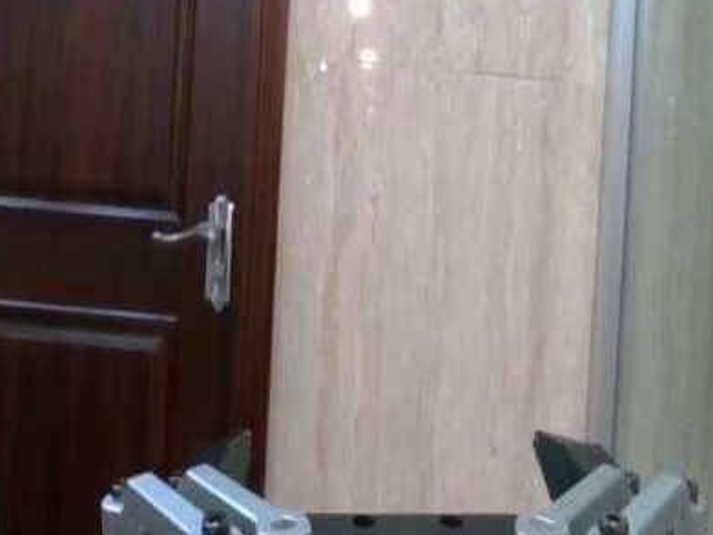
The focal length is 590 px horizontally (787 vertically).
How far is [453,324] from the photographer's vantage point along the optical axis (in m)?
0.945

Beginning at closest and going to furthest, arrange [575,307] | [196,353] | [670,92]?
[670,92], [575,307], [196,353]

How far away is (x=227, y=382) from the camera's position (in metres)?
1.045

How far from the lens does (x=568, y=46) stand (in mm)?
935

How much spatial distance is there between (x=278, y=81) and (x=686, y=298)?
623 mm

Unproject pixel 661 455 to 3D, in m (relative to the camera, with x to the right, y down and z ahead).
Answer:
(0.414, 0.192, 0.805)

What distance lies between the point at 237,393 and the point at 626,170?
0.656 metres

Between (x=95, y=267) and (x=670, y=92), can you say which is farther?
(x=95, y=267)

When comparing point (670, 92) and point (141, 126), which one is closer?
point (670, 92)

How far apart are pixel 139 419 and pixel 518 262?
0.684m

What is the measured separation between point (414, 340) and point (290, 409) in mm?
214

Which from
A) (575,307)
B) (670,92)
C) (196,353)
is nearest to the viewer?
(670,92)

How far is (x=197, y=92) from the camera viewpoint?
1034 mm

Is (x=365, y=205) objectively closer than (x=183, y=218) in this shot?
Yes

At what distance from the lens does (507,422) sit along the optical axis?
3.113 feet

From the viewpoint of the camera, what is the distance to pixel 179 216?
104.1cm

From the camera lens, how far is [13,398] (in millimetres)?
1059

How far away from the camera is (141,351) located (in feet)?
3.448

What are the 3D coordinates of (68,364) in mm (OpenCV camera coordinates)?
(-511, 128, 1055)

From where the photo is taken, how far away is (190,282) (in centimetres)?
104.3

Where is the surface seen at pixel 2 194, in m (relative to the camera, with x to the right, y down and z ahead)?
(-0.624, -0.097, 1.046)

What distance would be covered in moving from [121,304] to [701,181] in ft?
2.999

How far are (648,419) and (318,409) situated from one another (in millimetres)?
492
